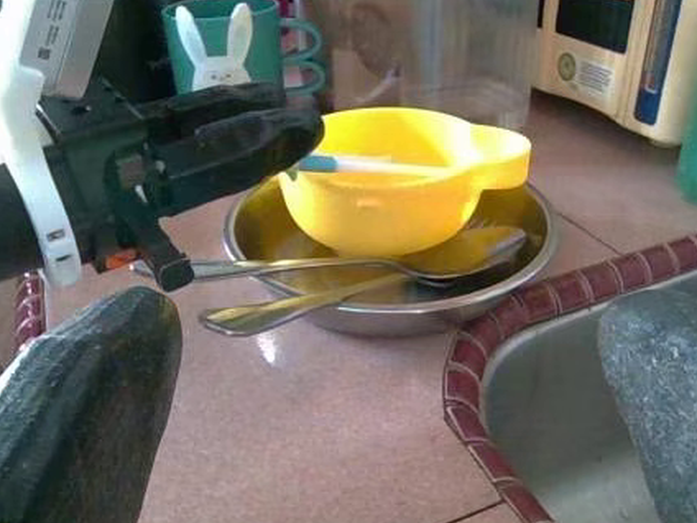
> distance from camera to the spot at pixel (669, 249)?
34.9 cm
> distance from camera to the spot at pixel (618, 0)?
40.9 cm
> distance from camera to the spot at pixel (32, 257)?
21.1 cm
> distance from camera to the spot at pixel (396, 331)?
27.6 cm
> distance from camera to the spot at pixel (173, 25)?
44.0 cm
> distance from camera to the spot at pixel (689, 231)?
36.4 cm
